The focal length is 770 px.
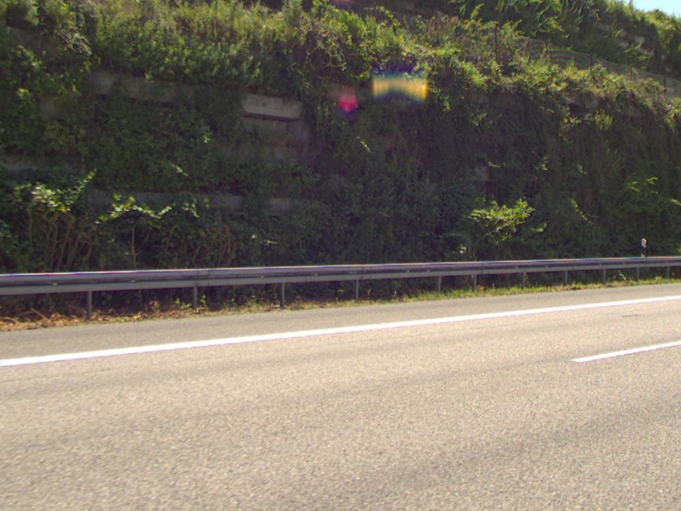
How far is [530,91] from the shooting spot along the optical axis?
2624 centimetres

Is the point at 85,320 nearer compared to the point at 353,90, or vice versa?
the point at 85,320

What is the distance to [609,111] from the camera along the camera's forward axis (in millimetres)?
29212

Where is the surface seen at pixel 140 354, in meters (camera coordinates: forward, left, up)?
(9.16, 2.36, -1.12)

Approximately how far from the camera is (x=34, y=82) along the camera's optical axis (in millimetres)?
15403

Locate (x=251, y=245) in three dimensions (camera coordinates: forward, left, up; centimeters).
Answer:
(1779, 203, 22)

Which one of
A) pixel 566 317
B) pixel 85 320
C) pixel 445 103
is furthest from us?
pixel 445 103

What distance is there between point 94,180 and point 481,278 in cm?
1139

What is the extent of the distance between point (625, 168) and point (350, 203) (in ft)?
47.1

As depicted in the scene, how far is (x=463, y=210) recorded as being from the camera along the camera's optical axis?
22.4m

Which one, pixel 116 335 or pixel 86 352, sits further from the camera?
pixel 116 335

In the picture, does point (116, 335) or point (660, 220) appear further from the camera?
point (660, 220)

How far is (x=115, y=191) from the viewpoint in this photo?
15963mm

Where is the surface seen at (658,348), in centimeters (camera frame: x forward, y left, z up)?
(980, -405, -113)

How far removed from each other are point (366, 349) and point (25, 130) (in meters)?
9.21

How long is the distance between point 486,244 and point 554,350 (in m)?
13.1

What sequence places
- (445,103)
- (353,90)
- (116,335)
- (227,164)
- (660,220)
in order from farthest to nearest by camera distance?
(660,220), (445,103), (353,90), (227,164), (116,335)

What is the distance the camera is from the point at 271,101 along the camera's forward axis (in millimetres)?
19456

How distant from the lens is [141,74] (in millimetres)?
17198

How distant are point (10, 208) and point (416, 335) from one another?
843cm

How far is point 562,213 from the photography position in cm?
2584

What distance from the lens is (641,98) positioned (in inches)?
1222

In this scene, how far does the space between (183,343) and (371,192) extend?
11280 millimetres
